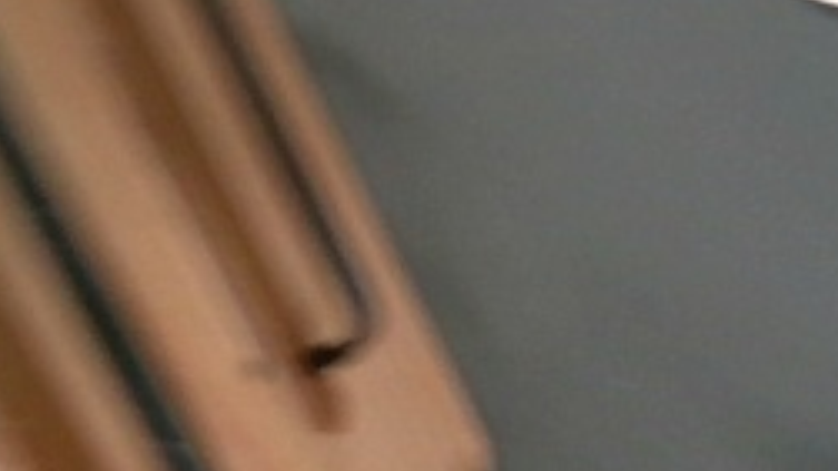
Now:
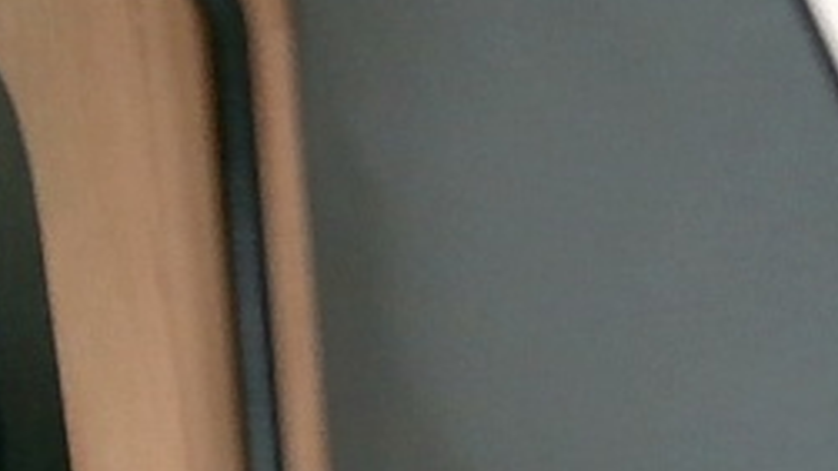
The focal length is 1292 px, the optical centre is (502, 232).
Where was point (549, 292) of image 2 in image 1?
[499, 64]
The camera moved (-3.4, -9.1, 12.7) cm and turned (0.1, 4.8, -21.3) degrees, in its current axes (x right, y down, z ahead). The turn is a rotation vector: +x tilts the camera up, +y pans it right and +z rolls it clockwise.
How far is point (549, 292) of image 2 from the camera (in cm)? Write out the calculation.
Same point in image 1: (499, 64)
Lens distortion: small
Corrected for the turn = (499, 64) rotated by (-0.1, -4.8, 21.3) degrees = (454, 56)
Shift in y = 56 - 292 = -236 px
Pixels from centre = 56 - 232 = -176 px
Depth = (focal length * move down - pixels from centre * move ahead) / shift = (1292 * (-9.1) - (-176) * 12.7) / (-236) = (-11757.2 - (-2235.2)) / (-236) = -9522 / (-236) = 40.3 cm
